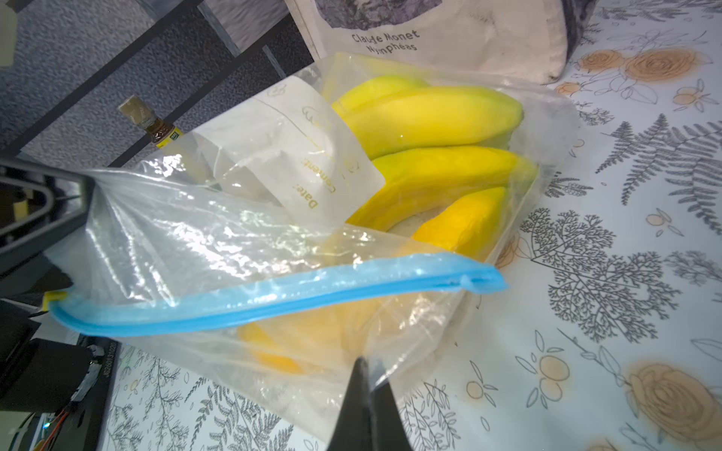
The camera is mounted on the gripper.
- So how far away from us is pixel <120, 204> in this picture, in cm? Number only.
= 10.7
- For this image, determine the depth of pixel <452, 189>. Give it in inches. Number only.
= 6.9
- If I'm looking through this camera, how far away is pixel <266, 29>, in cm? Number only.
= 46.6
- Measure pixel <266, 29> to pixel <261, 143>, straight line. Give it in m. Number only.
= 0.478
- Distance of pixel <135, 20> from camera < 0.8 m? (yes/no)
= Yes.
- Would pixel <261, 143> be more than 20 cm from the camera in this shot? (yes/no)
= No.
